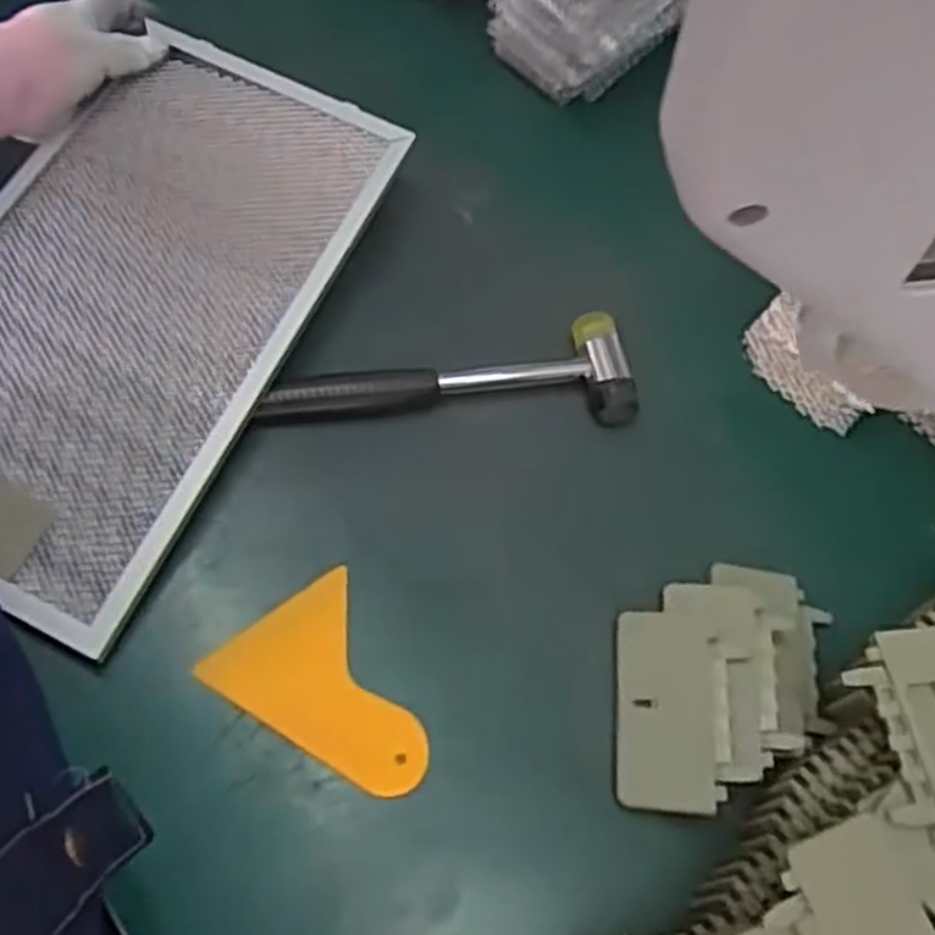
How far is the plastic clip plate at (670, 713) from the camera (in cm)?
43.6
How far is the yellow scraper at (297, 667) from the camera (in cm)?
44.1
